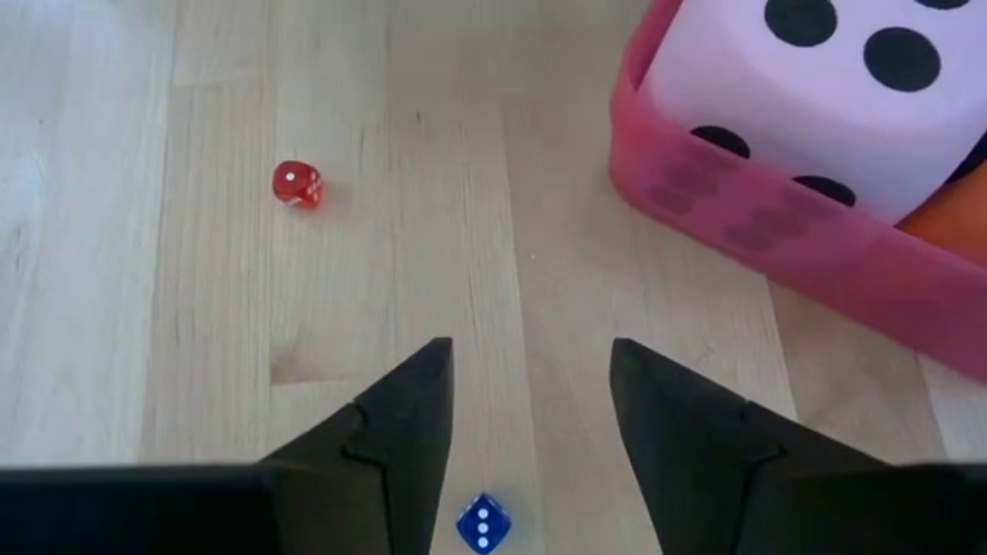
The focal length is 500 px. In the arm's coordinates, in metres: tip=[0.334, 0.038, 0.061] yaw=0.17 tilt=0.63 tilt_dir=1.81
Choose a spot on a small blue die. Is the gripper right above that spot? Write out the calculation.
Small blue die: at (481, 526)
Spot straight below the gripper: (531, 385)
Error right in the picture ≈ -0.017 m
Error up in the picture ≈ -0.046 m
Picture right, in the arm's axes = (cos(yaw), sin(yaw)) = (cos(0.17), sin(0.17)) = (0.986, 0.169)
Picture up, in the arm's axes = (-sin(yaw), cos(yaw)) = (-0.169, 0.986)
Move = error right × picture right + error up × picture up = -0.017 × (0.986, 0.169) + (-0.046) × (-0.169, 0.986) = (-0.009, -0.048) m
Target = tip + move = (0.334, 0.038) + (-0.009, -0.048) = (0.325, -0.010) m
Distance to move = √((-0.009)² + (-0.048)²) = 0.049 m
Lined up (within 0.02 m)? 0.049 ≥ 0.02, so no
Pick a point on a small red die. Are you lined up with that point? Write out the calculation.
Small red die: at (296, 184)
Spot straight below the gripper: (531, 385)
Error right in the picture ≈ -0.088 m
Error up in the picture ≈ 0.074 m
Picture right, in the arm's axes = (cos(yaw), sin(yaw)) = (cos(0.17), sin(0.17)) = (0.986, 0.169)
Picture up, in the arm's axes = (-sin(yaw), cos(yaw)) = (-0.169, 0.986)
Move = error right × picture right + error up × picture up = -0.088 × (0.986, 0.169) + 0.074 × (-0.169, 0.986) = (-0.099, 0.058) m
Target = tip + move = (0.334, 0.038) + (-0.099, 0.058) = (0.235, 0.096) m
Distance to move = √((-0.099)² + 0.058²) = 0.115 m
Lined up (within 0.02 m)? 0.115 ≥ 0.02, so no
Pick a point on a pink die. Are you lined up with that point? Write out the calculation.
Pink die: at (833, 93)
Spot straight below the gripper: (531, 385)
Error right in the picture ≈ 0.074 m
Error up in the picture ≈ 0.064 m
Picture right, in the arm's axes = (cos(yaw), sin(yaw)) = (cos(0.17), sin(0.17)) = (0.986, 0.169)
Picture up, in the arm's axes = (-sin(yaw), cos(yaw)) = (-0.169, 0.986)
Move = error right × picture right + error up × picture up = 0.074 × (0.986, 0.169) + 0.064 × (-0.169, 0.986) = (0.062, 0.076) m
Target = tip + move = (0.334, 0.038) + (0.062, 0.076) = (0.396, 0.114) m
Distance to move = √(0.062² + 0.076²) = 0.098 m
Lined up (within 0.02 m)? 0.098 ≥ 0.02, so no
